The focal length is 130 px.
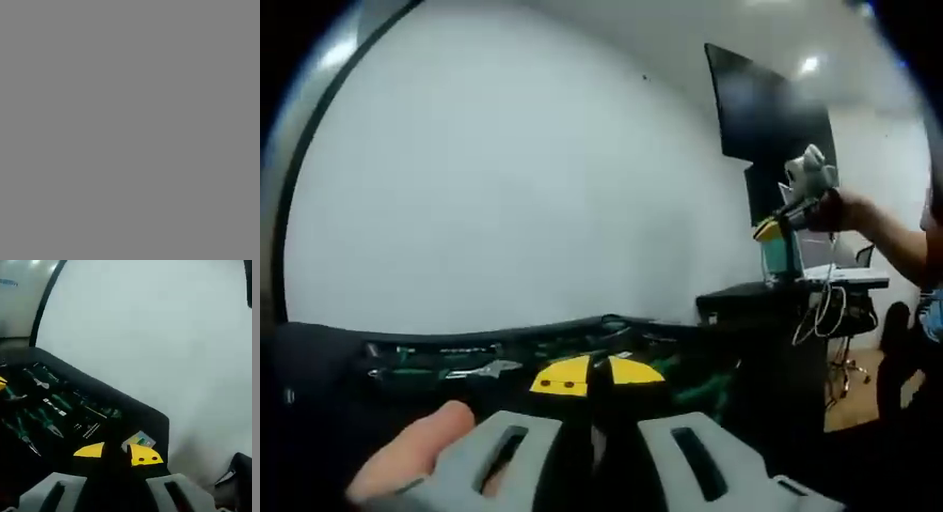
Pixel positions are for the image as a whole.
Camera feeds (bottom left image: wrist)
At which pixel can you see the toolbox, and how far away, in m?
[150,416], 0.570 m

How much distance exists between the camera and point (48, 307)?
767 millimetres

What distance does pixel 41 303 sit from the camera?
0.74 m

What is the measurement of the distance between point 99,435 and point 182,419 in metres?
0.52

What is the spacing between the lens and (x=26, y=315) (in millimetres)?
685

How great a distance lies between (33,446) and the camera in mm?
203

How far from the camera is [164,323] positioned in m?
0.56

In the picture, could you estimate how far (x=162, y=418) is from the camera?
610 mm

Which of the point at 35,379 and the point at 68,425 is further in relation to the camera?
the point at 35,379

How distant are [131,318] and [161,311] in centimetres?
16.6

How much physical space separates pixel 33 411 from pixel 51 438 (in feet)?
0.35

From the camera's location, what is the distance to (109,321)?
0.65 metres

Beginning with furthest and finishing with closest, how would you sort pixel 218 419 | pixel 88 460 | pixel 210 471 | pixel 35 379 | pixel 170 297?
pixel 210 471, pixel 218 419, pixel 170 297, pixel 35 379, pixel 88 460

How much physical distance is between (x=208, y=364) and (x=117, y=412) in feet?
1.65

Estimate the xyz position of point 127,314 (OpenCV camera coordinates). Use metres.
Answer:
(0.012, -0.393, 0.610)

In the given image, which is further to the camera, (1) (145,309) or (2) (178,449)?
(2) (178,449)

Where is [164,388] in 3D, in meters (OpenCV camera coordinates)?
(0.205, 0.014, 0.650)

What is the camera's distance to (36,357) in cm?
66.1
